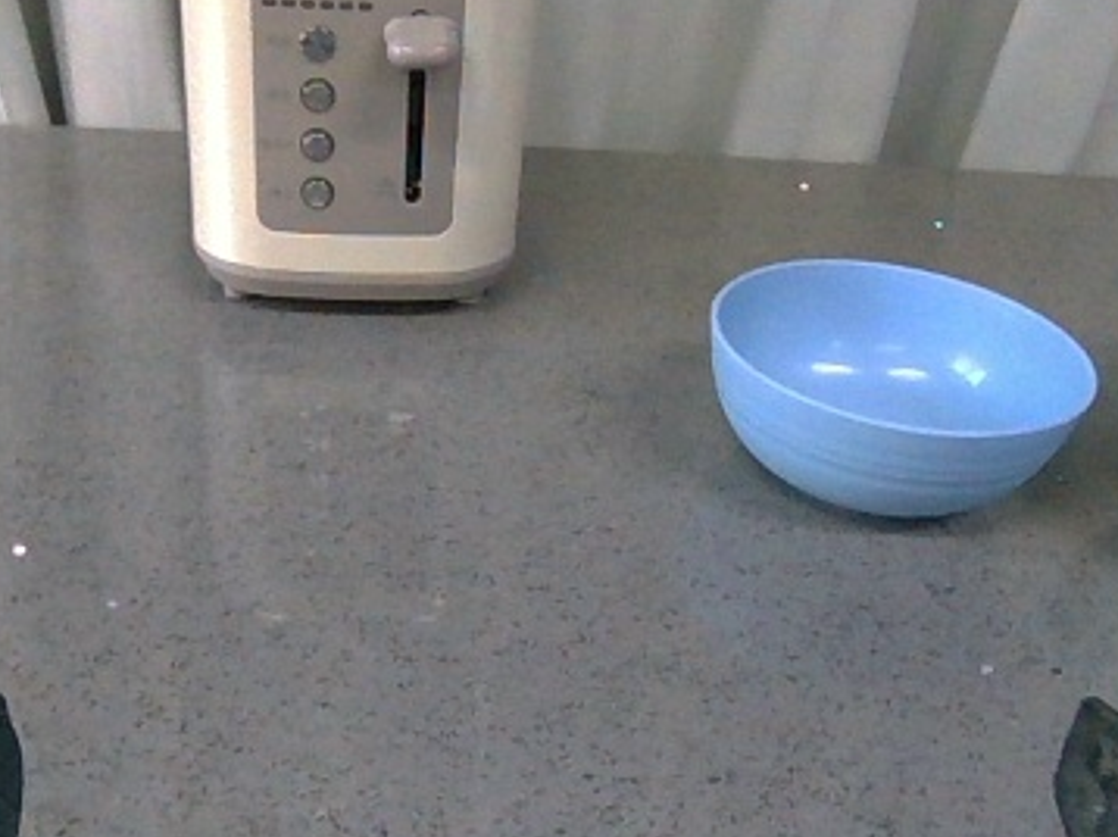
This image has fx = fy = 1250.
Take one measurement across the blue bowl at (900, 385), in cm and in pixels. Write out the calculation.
Physical size ≈ 12.1 cm
Edge pixels: (711, 355), (1075, 428)
Apparent size = √((1075 − 711)² + (428 − 355)²) = 371 px
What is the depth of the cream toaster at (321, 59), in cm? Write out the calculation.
Physical size ≈ 14.1 cm
Edge pixels: (185, 57), (526, 64)
Apparent size = √((526 − 185)² + (64 − 57)²) = 341 px
Distance from the camera = focal length × physical size / apparent size = 1250 × 14.1 / 341 = 51.7 cm
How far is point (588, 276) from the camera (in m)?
0.625
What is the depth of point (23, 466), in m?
0.459
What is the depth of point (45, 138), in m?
0.778
